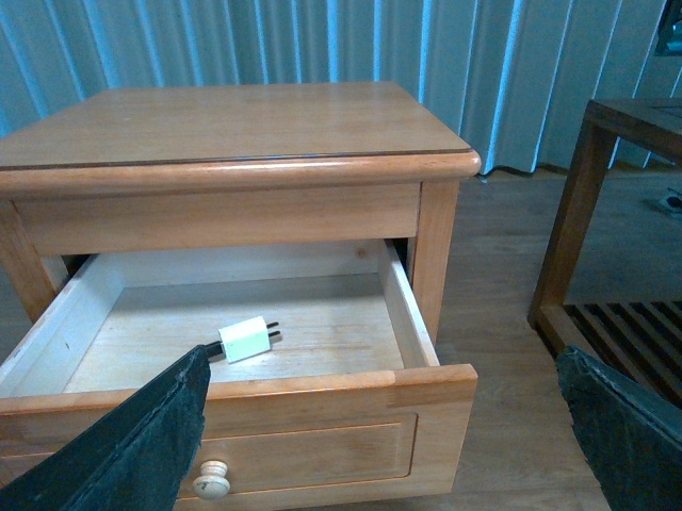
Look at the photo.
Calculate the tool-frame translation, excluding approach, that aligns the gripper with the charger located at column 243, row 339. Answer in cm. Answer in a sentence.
The sideways and vertical offset from the gripper's axis to the charger located at column 243, row 339 is 11.0 centimetres to the left and 21.9 centimetres down.
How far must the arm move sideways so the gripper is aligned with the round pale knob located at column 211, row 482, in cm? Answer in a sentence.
The arm's lateral step to align the jaws with the round pale knob located at column 211, row 482 is 9.8 centimetres to the left.
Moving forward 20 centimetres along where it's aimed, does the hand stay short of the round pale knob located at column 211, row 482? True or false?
false
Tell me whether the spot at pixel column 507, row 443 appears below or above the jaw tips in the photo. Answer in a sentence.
In the photo, the spot at pixel column 507, row 443 is below the jaw tips.
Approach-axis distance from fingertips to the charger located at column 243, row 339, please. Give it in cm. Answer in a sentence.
For the fingertips to be even with the charger located at column 243, row 339, the arm must advance 26.1 centimetres.
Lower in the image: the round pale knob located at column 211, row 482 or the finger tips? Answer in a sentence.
The round pale knob located at column 211, row 482 is lower in the image.
